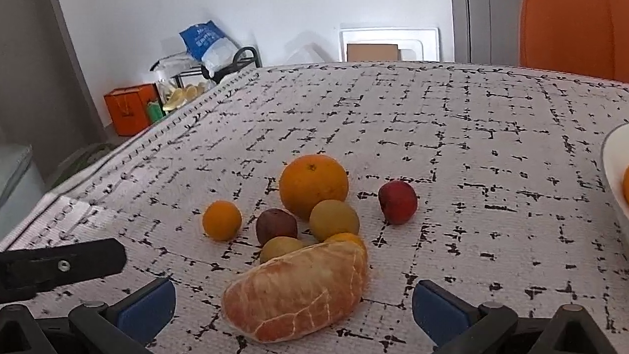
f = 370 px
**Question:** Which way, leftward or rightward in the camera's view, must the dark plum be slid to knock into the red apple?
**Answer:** rightward

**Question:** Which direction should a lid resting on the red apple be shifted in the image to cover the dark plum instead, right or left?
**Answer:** left

